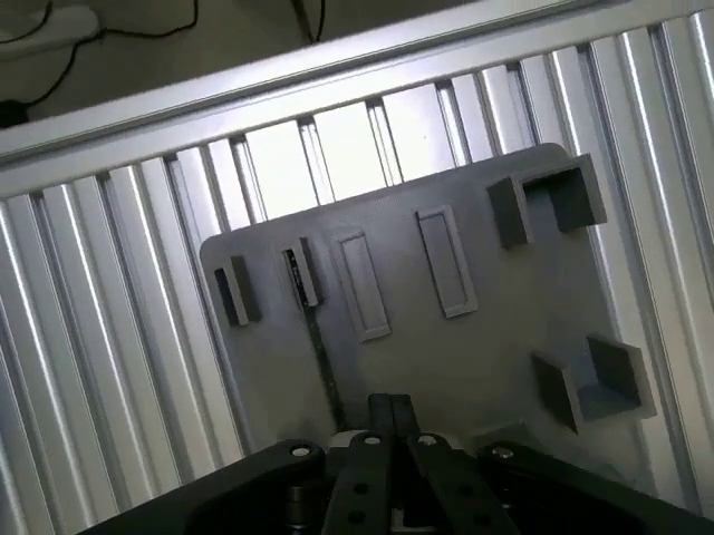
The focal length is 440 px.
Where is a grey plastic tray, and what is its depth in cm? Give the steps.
Pixel: (452, 283)
Edges: (241, 399), (606, 308)
Size in pixels = sqrt((606 - 241)^2 + (399 - 308)^2) = 376 px
Real size: about 20.6 cm
Depth = focal length * real size / size in pixels = 440 * 20.6 / 376 = 24.1 cm
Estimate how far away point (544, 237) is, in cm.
23.7
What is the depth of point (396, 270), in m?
0.237
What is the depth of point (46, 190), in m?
0.248
